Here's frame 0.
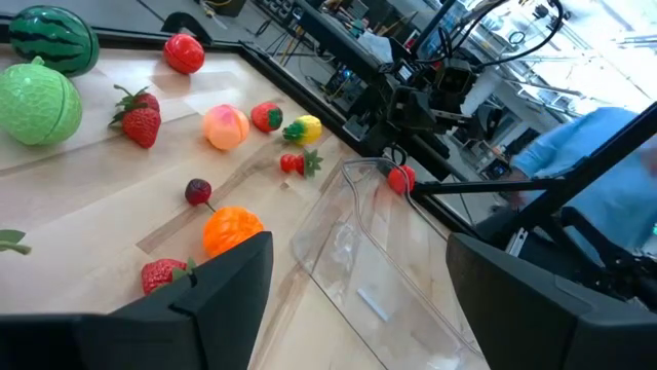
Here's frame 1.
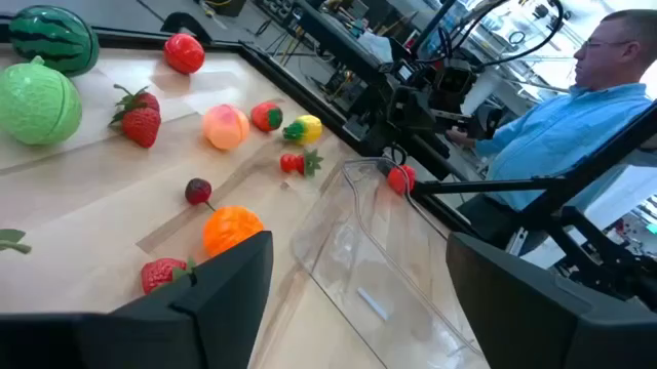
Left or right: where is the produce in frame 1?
Left.

